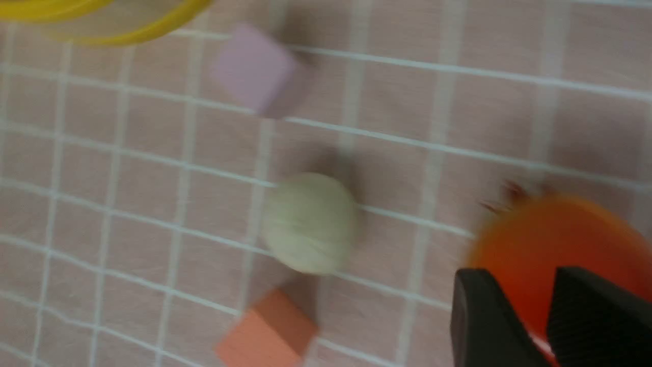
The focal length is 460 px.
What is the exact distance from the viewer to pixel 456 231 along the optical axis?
9.73 inches

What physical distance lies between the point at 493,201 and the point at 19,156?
322 millimetres

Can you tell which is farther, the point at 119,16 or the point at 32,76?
the point at 32,76

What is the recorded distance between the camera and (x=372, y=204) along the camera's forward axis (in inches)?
10.22

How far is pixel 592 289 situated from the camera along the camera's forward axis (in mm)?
94

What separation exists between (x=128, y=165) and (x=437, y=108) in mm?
200

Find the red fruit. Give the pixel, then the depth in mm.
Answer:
(554,240), 173 mm

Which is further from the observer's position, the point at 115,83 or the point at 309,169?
the point at 115,83

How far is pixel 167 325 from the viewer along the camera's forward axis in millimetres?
299

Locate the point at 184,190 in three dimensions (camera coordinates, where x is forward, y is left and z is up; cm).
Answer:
(29.3, 9.6, 0.1)

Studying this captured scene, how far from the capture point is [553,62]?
234 mm

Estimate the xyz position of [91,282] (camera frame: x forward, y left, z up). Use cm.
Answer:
(31.5, 16.5, -6.1)

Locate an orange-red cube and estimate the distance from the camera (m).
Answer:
(267, 331), 0.239 m

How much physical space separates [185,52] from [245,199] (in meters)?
0.100

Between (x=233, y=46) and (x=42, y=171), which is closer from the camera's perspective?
(x=233, y=46)

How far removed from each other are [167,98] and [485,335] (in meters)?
0.263

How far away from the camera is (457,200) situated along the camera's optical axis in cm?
24.7

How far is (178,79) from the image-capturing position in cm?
29.3

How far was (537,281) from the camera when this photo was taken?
0.172m
